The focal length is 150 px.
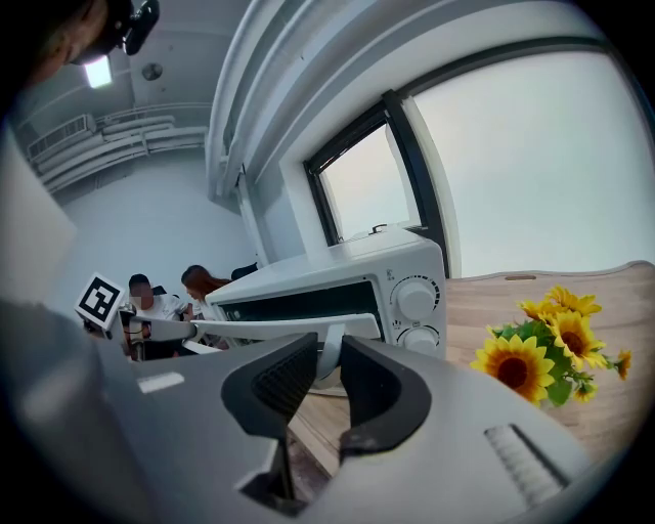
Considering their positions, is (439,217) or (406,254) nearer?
(406,254)

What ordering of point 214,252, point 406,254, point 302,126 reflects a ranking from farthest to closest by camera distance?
point 214,252, point 302,126, point 406,254

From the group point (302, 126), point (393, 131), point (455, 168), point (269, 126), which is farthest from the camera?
point (269, 126)

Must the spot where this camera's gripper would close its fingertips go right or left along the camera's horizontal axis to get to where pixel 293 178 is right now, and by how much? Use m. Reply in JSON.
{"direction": "left", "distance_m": 0.318}

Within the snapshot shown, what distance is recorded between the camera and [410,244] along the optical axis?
0.149 m

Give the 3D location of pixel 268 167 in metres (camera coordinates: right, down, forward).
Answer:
(-0.616, -0.907, 1.349)

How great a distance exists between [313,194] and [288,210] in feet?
0.919

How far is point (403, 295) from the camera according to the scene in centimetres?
14.5

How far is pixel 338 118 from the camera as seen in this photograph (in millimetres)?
805

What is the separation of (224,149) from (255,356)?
2377 millimetres

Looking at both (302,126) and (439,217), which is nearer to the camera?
(439,217)

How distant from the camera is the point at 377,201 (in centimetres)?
104.6

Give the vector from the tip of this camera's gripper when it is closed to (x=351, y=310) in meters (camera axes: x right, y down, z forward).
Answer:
(0.037, 0.022, 0.105)

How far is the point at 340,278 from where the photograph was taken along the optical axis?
17.2 cm

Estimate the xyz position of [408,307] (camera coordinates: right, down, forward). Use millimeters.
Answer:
(79, 50, 142)

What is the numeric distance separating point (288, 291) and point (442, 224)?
0.863m

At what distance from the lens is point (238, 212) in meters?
1.850

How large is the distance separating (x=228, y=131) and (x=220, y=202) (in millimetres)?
962

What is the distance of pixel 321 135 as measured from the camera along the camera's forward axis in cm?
96.9

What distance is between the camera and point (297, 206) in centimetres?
125.4

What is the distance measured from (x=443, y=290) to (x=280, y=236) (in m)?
1.576

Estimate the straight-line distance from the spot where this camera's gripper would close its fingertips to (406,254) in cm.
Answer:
10.7

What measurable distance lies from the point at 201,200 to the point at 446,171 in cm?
244.3

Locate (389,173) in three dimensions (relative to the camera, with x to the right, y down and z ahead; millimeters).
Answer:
(388, -557, 904)

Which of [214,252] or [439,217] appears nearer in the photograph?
[439,217]

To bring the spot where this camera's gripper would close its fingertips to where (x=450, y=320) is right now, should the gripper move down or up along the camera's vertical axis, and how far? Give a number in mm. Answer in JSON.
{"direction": "down", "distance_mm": 117}

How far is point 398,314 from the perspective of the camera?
159mm
